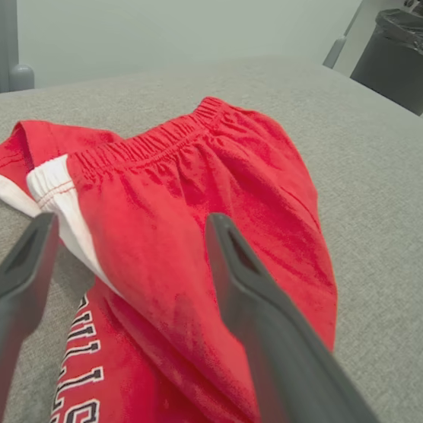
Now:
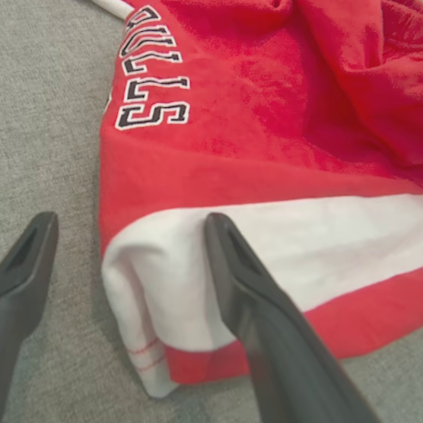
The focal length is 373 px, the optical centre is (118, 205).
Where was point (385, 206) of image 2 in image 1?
out of view
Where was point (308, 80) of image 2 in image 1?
hidden
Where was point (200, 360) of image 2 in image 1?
out of view
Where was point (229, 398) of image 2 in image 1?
out of view
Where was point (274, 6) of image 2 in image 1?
hidden
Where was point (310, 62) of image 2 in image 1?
hidden
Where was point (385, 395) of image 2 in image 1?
out of view
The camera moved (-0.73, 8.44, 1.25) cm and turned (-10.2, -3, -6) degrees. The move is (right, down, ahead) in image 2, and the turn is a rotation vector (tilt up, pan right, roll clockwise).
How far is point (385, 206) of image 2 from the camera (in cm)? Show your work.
Same point in image 1: out of view, so can't triangulate
Depth by eye: about 15.0 cm
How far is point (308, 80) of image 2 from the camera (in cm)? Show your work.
Same point in image 1: hidden, so can't triangulate
Depth by eye: about 17.0 cm
